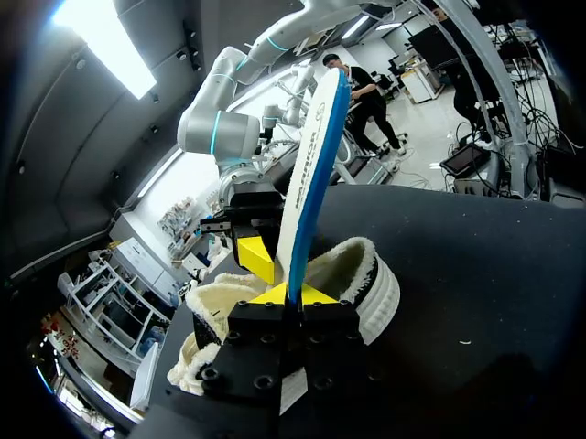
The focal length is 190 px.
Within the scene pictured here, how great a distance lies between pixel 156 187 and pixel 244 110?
3.007m

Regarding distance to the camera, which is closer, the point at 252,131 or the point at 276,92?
the point at 252,131

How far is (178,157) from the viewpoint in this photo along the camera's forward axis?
410.4 centimetres

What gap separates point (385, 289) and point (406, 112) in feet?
13.255

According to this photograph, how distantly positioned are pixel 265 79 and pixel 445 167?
16.524ft

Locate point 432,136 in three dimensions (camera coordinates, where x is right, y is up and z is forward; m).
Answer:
(1.615, 0.921, 1.710)

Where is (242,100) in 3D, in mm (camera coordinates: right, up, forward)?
(-1363, 2978, 4242)

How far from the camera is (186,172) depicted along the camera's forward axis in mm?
4238

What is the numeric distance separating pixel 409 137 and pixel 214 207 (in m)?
4.300

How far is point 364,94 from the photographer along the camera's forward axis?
177.6cm

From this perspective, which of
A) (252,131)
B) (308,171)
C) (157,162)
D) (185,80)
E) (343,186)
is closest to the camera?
(308,171)

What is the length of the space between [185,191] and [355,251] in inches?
198.48

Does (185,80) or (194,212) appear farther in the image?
(194,212)

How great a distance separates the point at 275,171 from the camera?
48.73 inches

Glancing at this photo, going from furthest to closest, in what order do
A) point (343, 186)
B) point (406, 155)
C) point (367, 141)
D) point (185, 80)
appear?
point (185, 80) → point (367, 141) → point (406, 155) → point (343, 186)

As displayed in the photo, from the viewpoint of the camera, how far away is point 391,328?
11.6 cm

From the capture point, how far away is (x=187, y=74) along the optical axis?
8.497 ft

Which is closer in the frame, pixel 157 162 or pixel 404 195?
pixel 404 195

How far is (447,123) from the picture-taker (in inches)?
64.90

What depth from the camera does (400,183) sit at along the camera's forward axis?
1.590 metres

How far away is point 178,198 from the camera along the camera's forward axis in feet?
13.923

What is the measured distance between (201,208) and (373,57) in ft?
22.633

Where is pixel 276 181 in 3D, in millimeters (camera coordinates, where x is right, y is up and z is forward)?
(-119, 212, 1203)
